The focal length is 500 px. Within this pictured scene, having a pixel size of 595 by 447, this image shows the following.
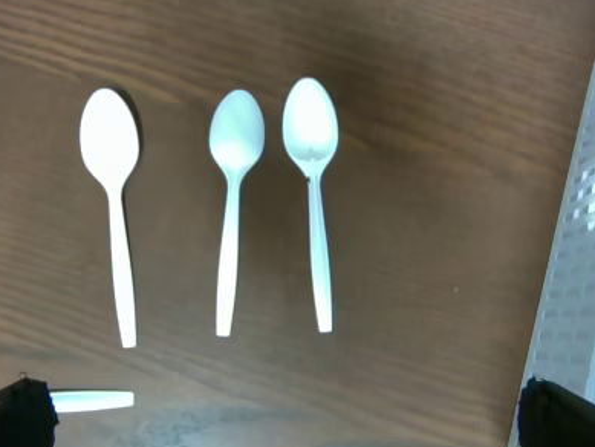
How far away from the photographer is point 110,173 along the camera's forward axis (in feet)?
1.067

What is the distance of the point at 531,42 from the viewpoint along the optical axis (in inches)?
14.88

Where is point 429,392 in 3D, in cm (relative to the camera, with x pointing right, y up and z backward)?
(8.4, -10.9, -32.1)

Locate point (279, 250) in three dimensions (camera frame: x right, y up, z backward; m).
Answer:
(-0.013, -0.018, -0.331)

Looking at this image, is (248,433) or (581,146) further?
(581,146)

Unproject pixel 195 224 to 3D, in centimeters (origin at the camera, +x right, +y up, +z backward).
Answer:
(-6.9, -0.1, -33.0)

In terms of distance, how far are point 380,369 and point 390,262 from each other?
7.0 cm

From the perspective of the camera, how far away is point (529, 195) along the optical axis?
13.91 inches

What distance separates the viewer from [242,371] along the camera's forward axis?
0.314 m

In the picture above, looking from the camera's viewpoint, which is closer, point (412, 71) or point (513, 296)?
point (513, 296)

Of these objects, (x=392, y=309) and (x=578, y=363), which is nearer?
(x=578, y=363)

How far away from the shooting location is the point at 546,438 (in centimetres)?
8.5

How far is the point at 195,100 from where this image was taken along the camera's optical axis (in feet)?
1.139

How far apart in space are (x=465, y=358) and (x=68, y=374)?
25.5cm

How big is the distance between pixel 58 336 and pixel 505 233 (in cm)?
30.4

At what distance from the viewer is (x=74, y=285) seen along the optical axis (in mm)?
315

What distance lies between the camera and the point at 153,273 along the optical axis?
0.321 metres

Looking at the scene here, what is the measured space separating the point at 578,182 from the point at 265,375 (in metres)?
0.244

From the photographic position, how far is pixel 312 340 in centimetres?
32.1

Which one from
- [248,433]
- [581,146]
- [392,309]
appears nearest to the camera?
[248,433]

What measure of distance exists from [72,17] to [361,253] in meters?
0.265

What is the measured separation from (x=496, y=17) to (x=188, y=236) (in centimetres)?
28.0

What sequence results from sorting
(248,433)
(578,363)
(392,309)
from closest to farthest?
(578,363), (248,433), (392,309)
